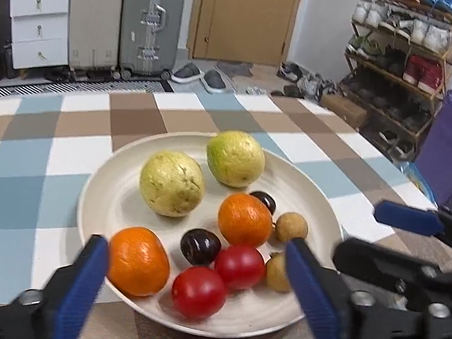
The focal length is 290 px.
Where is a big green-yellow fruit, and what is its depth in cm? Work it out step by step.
Position in the image: (234, 153)
Edge pixels: (220, 133), (251, 183)
Apparent size = sqrt((251 - 220)**2 + (183 - 133)**2) = 59 px
Actual size ~ 5.7 cm
Distance from the camera = focal length * actual size / apparent size = 290 * 5.7 / 59 = 28.0 cm
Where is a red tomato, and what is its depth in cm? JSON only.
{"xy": [198, 291], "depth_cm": 16.2}
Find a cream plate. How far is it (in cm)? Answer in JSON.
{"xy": [110, 204], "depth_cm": 24.1}
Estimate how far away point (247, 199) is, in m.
0.221
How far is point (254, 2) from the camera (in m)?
2.164
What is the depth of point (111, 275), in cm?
16.2
